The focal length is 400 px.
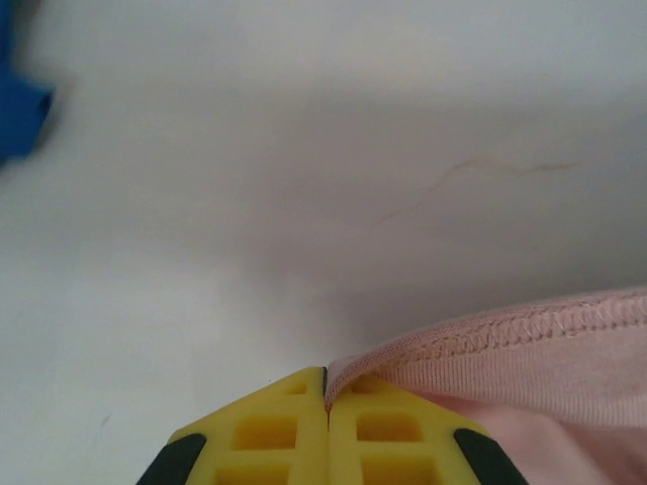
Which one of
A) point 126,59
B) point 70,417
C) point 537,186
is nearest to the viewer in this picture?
point 70,417

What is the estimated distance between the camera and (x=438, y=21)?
21.2 cm

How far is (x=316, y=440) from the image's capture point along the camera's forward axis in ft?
0.204

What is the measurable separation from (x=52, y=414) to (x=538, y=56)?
0.970ft

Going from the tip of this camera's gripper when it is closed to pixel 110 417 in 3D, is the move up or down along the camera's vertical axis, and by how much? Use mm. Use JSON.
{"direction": "down", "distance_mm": 38}

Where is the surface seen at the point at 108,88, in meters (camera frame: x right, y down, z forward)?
(-0.098, -0.070, 0.178)

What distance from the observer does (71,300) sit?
0.165 meters

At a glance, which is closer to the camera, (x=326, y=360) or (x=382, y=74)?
(x=326, y=360)

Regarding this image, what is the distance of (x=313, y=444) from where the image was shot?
0.061 metres

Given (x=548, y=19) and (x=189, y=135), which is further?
(x=548, y=19)

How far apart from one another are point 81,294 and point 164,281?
0.111 feet

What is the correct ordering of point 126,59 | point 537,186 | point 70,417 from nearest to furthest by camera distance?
1. point 70,417
2. point 126,59
3. point 537,186

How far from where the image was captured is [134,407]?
165mm

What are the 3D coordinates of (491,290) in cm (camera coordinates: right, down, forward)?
(8.4, 2.4, 19.9)

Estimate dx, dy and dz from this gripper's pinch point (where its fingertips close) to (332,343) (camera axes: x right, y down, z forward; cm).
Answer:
(0.2, 1.1, 8.9)

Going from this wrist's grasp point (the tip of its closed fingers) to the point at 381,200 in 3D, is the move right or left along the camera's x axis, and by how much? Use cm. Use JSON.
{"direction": "right", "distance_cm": 2.7}

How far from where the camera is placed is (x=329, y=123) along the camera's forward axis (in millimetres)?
195

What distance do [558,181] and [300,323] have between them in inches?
6.21

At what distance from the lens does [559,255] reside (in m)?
0.208

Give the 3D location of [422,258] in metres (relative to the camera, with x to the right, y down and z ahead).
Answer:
(0.048, 0.008, 0.195)

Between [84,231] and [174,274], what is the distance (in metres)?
0.042

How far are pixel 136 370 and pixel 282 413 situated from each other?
0.121 metres

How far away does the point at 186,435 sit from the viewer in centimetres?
6.4

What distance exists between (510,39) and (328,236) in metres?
0.153

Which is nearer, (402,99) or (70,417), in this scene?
(70,417)

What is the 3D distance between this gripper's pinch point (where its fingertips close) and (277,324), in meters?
0.089

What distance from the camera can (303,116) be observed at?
0.193 m
